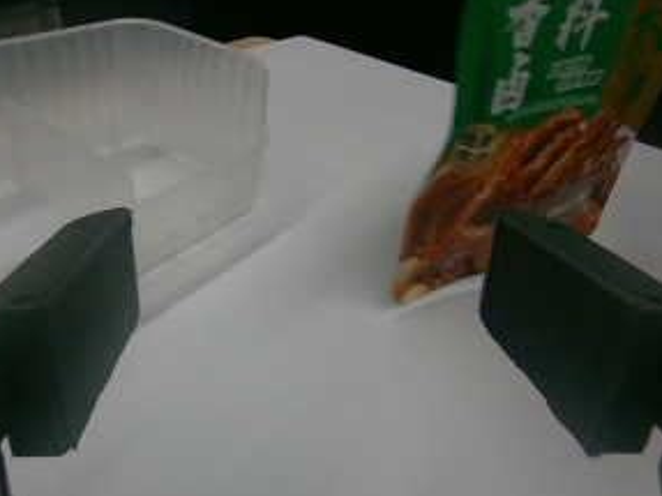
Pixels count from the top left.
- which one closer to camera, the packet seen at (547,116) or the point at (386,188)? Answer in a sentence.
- The packet seen at (547,116) is nearer the lens.
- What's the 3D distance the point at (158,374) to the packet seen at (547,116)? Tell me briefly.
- 21.9 centimeters or so.
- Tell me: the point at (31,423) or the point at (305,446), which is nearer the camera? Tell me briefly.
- Closer: the point at (31,423)
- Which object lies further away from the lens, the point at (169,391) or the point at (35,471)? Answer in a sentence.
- The point at (169,391), it's more distant.
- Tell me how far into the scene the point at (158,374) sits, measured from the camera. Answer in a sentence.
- That's 22.7 centimeters.
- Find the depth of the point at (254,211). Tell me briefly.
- Close to 34.4 centimeters.
